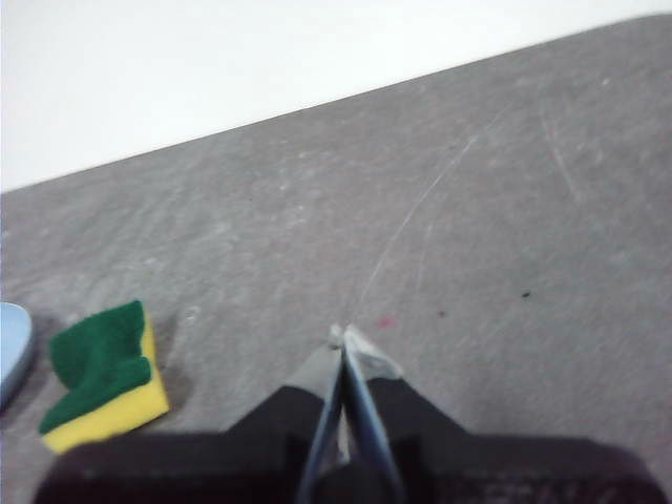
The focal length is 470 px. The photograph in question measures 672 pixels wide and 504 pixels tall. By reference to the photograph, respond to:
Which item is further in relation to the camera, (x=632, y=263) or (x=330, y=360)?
(x=632, y=263)

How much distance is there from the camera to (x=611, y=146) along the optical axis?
405 mm

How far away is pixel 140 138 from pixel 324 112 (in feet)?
1.017

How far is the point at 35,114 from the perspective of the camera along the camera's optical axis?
74.6 cm

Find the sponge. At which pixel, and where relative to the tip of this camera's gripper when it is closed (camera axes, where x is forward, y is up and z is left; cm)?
[103,372], offset (15.5, -4.8, 14.6)

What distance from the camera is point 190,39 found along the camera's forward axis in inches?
27.22

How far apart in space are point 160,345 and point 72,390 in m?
0.068

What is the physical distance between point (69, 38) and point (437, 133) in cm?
55.5

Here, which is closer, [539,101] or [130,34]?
[539,101]

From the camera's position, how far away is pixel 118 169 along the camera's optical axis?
74.6 centimetres

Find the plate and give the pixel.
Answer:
(8, 352)

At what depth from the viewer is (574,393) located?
0.764ft

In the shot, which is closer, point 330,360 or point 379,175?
point 330,360

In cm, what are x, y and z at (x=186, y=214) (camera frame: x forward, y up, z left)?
(53.4, 4.0, 17.8)

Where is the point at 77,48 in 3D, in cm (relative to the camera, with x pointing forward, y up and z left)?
(69.5, 29.6, 39.1)

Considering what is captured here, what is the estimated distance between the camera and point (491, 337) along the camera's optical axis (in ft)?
0.900

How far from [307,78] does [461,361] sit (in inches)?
22.58

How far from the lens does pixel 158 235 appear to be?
509 mm

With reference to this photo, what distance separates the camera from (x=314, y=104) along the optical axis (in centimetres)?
74.4
